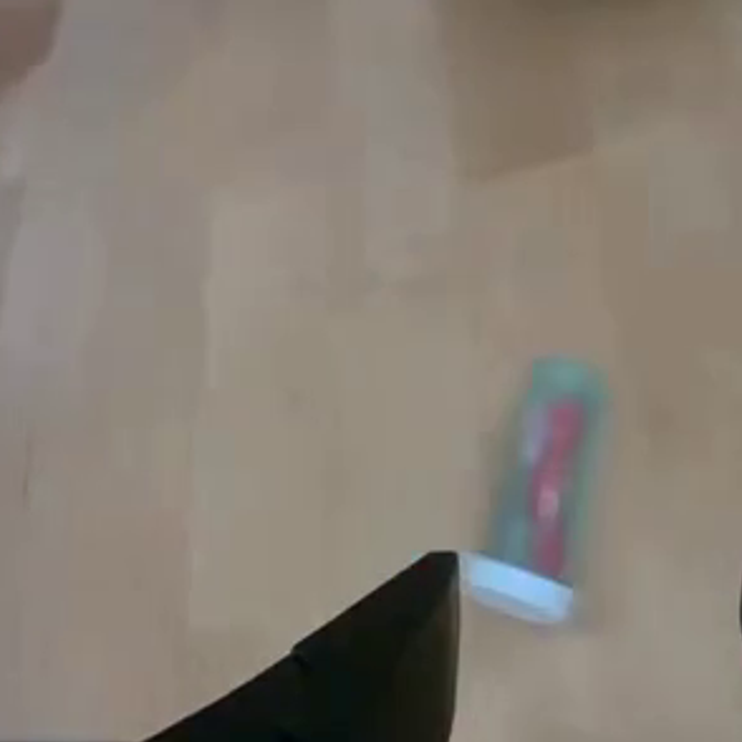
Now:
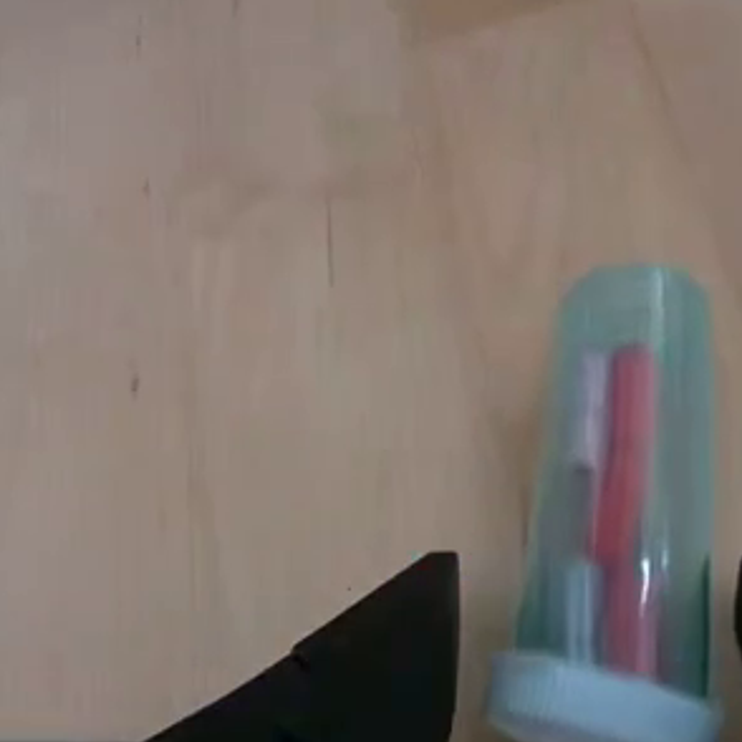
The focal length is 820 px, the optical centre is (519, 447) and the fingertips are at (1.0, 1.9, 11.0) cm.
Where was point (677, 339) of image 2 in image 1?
[579, 398]
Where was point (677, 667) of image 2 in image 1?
[561, 570]
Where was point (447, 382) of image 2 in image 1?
[463, 413]
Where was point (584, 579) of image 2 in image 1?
[520, 527]
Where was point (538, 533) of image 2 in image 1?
[499, 502]
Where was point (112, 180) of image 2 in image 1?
[281, 267]
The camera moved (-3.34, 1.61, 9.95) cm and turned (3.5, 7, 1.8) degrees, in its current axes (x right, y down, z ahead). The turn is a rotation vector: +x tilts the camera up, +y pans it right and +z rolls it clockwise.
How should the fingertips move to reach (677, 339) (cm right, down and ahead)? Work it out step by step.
Match in image 1: (579, 398)
Lens distortion: small
With the camera's turn undone = (579, 398) rotated by (-3.5, -7, -1.8) degrees = (478, 448)
Disparity in x = 478 − 677 = -199 px
Pixels from centre = 478 − 519 = -41 px
Depth = (focal length × move right − pixels from centre × move ahead) ÷ disparity = (820 × (-3.34) − (-41) × 9.95) ÷ (-199) = (-2738.8 − (-407.95)) ÷ (-199) = -2330.85 ÷ (-199) = 11.7 cm
Right of the camera = (x − centre x) × depth ÷ focal length = (677 − 519) × 11.7 ÷ 820 = 2.3 cm
Down from the camera = (y − centre y) × depth ÷ focal length = (339 − 447) × 11.7 ÷ 820 = -1.5 cm
From the fingertips = (right, down, depth) − fingertips = (2.3, -1.5, 11.7) − (1.0, 1.9, 11.0) = (1.3, -3.4, 0.7) cm
Between the fingers? no
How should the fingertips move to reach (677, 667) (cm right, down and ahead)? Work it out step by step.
Match in image 1: (561, 570)
Lens distortion: small
With the camera's turn undone = (561, 570) rotated by (-3.5, -7, -1.8) degrees = (465, 622)
Disparity in x = 465 − 677 = -212 px
Pixels from centre = 465 − 519 = -54 px
Depth = (focal length × move right − pixels from centre × move ahead) ÷ disparity = (820 × (-3.34) − (-54) × 9.95) ÷ (-212) = (-2738.8 − (-537.3)) ÷ (-212) = -2201.5 ÷ (-212) = 10.4 cm
Right of the camera = (x − centre x) × depth ÷ focal length = (677 − 519) × 10.4 ÷ 820 = 2.0 cm
Down from the camera = (y − centre y) × depth ÷ focal length = (667 − 447) × 10.4 ÷ 820 = 2.8 cm
From the fingertips = (right, down, depth) − fingertips = (2.0, 2.8, 10.4) − (1.0, 1.9, 11.0) = (1.0, 0.9, -0.6) cm
Between the fingers? yes
